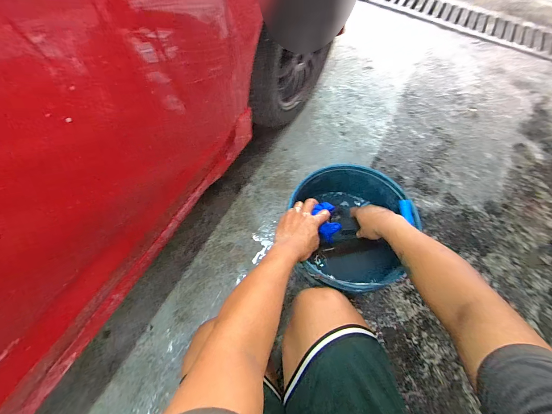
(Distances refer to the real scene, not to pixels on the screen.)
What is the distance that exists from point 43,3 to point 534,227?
1.469 m

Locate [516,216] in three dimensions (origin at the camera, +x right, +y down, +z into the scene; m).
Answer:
(0.951, 0.036, 1.008)

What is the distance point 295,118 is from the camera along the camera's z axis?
3.708ft

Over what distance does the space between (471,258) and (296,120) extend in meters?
0.861

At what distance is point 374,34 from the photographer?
134.4 centimetres

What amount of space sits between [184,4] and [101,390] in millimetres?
991

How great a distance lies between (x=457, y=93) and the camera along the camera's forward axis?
1203mm

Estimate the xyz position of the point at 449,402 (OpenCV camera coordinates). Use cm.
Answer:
(50.4, 56.7, 74.0)

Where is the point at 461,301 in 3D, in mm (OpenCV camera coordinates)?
(267, 137, 367)

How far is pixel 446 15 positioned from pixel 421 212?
138.0 cm

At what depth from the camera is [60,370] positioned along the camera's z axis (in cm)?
59.5

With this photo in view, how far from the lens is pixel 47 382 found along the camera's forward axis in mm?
566

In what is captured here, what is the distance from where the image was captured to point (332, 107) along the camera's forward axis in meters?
1.167

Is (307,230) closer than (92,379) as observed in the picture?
Yes

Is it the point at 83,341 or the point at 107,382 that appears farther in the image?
the point at 107,382

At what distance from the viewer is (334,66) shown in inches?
50.55

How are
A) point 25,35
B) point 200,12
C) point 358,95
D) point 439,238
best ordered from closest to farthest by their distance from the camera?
point 25,35 < point 200,12 < point 439,238 < point 358,95

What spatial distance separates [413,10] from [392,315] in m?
1.752

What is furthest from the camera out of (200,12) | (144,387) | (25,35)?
(144,387)

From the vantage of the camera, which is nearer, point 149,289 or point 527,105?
point 149,289

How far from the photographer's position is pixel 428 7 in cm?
155.8

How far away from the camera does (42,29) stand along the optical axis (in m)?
0.262

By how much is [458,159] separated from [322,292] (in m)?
0.951
